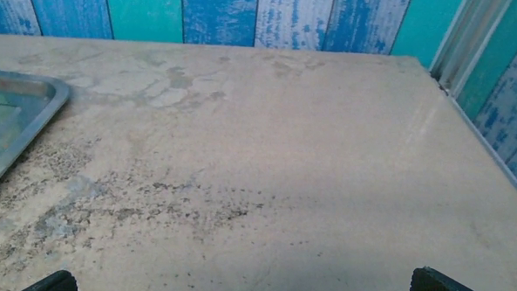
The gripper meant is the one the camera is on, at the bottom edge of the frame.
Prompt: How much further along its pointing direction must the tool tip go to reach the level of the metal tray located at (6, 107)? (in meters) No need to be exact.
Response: 0.25 m

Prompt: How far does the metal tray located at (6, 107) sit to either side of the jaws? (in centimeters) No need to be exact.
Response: left 23 cm

